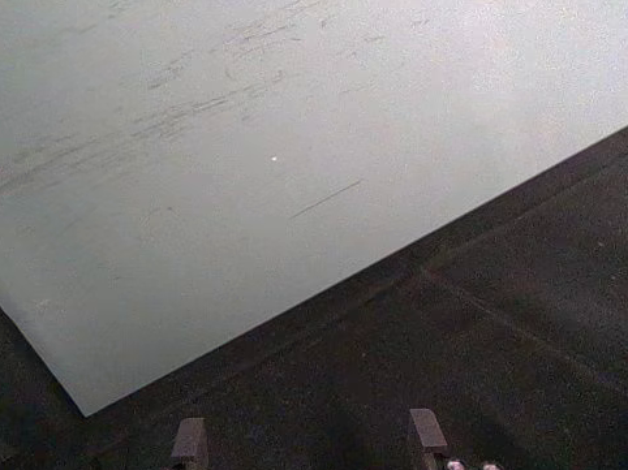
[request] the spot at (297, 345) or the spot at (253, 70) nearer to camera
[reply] spot at (297, 345)
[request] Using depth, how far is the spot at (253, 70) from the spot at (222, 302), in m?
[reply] 0.332
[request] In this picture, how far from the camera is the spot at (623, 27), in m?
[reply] 0.883
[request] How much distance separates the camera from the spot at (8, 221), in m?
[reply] 0.614
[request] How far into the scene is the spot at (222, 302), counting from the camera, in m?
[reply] 0.754
